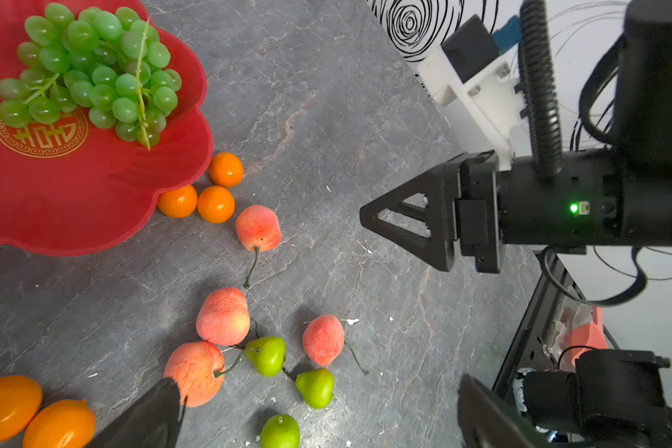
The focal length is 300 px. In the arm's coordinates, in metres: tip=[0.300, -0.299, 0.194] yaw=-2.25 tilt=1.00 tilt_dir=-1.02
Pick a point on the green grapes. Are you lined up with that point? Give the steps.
Green grapes: pixel (94, 71)
Going straight down, the gripper lands at: (217, 384)
Offset right in the picture ≈ -0.129 m
Offset up in the picture ≈ 0.211 m
Picture right, in the arm's axes = (cos(yaw), sin(yaw)) = (cos(-2.25), sin(-2.25)) = (-0.628, -0.778)
Picture up, in the arm's axes = (-sin(yaw), cos(yaw)) = (0.778, -0.628)
Move = offset right · picture right + offset up · picture up = -0.129 · (-0.628, -0.778) + 0.211 · (0.778, -0.628) = (0.245, -0.032) m
New position = tip + move = (0.300, -0.299) + (0.245, -0.032) = (0.545, -0.331) m
Length of the move = √(0.245² + (-0.032)²) = 0.247 m
Lined up (within 0.02 m)? 0.247 ≥ 0.02, so no
